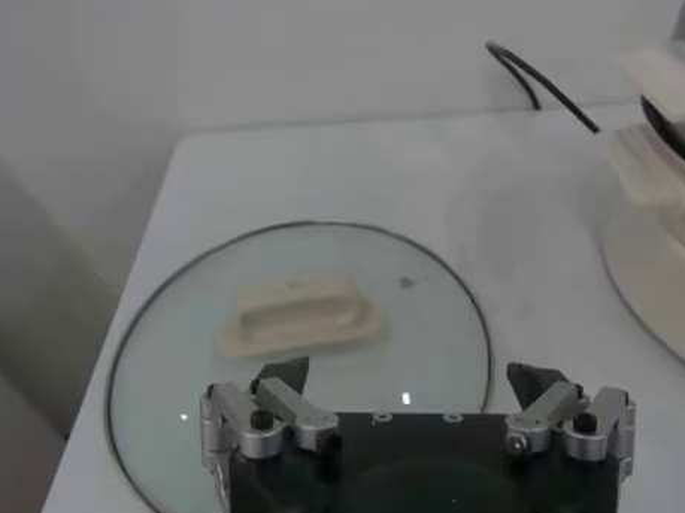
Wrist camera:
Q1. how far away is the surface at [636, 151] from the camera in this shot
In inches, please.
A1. approximately 12.2 in

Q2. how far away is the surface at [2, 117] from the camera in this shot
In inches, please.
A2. approximately 23.0 in

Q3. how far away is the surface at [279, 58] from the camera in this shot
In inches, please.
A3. approximately 21.8 in

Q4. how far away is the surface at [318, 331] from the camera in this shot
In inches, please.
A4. approximately 13.4 in

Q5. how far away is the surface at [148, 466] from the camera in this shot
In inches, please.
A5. approximately 12.4 in

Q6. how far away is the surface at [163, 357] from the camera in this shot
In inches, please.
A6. approximately 14.6 in

